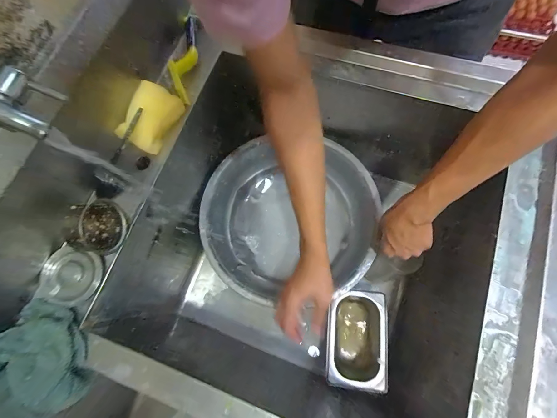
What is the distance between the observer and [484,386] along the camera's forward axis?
1.094 ft

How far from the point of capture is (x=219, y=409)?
1.123 ft

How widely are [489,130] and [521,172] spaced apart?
13.0cm

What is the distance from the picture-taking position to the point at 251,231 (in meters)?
0.719

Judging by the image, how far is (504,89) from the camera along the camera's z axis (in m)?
0.319

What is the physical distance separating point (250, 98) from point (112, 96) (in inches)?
11.43

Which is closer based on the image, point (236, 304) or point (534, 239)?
point (534, 239)

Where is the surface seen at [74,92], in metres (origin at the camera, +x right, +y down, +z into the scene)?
(-0.263, -0.151, 0.361)

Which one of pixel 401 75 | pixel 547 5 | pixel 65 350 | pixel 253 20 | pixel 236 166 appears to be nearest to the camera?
pixel 253 20

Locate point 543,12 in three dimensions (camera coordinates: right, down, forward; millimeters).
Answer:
(1321, -978, 1390)

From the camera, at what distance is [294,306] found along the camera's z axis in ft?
1.434

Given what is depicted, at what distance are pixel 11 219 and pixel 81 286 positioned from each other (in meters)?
0.120

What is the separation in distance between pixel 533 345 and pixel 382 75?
0.440m

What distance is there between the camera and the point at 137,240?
17.82 inches

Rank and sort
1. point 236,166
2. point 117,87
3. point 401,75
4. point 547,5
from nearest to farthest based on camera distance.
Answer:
point 117,87, point 401,75, point 236,166, point 547,5

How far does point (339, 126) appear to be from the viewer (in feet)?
2.105

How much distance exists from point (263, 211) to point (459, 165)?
470 millimetres

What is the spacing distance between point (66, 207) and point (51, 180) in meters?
0.050

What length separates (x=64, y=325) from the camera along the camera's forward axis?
0.362m

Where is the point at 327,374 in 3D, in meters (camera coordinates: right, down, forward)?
(0.094, 0.317, 0.536)

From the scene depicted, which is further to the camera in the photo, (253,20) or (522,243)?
(522,243)

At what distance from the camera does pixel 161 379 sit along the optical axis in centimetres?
36.3

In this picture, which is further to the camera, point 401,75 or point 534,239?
point 401,75
